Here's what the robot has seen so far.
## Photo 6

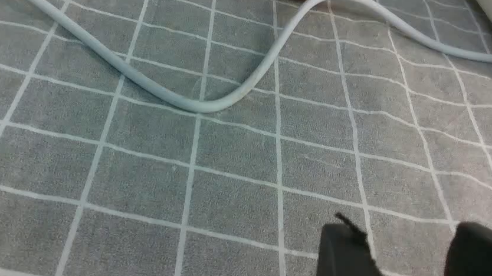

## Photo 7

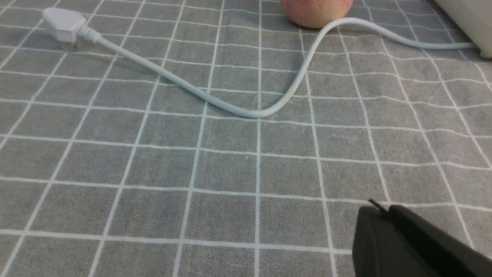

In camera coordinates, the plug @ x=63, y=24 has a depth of 312 millimeters.
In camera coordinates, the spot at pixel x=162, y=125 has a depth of 268 millimeters.
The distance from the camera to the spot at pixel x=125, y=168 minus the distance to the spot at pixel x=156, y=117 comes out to -37 millimeters.
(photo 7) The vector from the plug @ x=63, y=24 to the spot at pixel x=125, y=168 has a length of 166 millimeters.
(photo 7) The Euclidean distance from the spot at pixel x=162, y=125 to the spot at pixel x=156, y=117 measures 10 millimeters.
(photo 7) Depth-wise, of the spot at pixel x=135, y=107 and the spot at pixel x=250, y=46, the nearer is the spot at pixel x=135, y=107.
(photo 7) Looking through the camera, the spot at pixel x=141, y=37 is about 349 millimeters away.
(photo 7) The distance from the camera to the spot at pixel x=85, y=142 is 245 millimeters.
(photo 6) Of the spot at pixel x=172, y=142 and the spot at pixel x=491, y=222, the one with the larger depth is the spot at pixel x=491, y=222.
